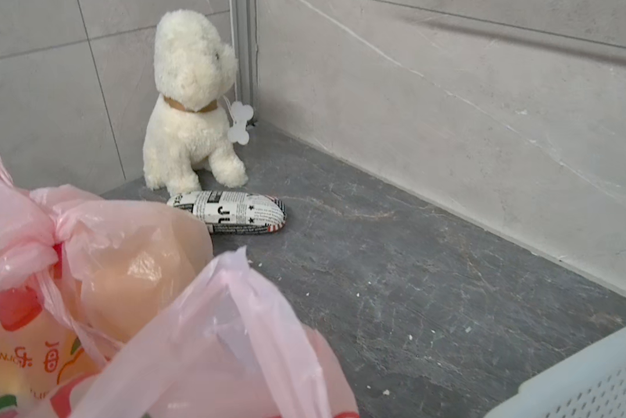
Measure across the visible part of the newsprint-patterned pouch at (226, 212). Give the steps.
True size ≈ 5.7 cm
Edge pixels: (226, 190), (226, 234)
Size in the image = 234 - 190 = 44 px
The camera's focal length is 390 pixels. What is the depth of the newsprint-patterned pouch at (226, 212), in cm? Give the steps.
Depth = focal length * true size / size in the image = 390 * 5.7 / 44 = 50.5 cm
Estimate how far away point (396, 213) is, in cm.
55.5
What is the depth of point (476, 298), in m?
0.441
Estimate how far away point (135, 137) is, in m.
0.677
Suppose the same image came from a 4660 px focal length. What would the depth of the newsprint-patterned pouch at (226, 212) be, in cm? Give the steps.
Depth = focal length * true size / size in the image = 4660 * 5.7 / 44 = 603.7 cm
